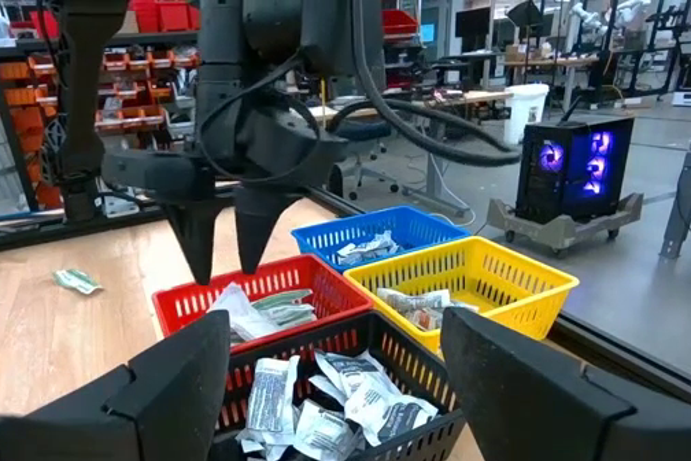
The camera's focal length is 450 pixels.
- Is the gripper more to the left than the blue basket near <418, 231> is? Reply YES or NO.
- YES
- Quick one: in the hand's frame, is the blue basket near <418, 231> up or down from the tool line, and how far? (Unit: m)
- It's 0.100 metres down in the gripper's frame.
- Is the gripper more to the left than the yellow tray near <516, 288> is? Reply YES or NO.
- YES
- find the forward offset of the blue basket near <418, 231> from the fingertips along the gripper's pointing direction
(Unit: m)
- Close to 0.384 metres.
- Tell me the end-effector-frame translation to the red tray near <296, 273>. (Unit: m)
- Go 0.005 metres left, 0.112 metres down and 0.291 metres forward.
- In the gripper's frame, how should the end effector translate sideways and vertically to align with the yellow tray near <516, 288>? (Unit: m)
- It's 0.186 metres right and 0.112 metres down.
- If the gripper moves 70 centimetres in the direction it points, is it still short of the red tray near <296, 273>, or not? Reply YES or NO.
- NO
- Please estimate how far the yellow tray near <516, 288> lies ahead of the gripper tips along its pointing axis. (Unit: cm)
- Still 25.7 centimetres.
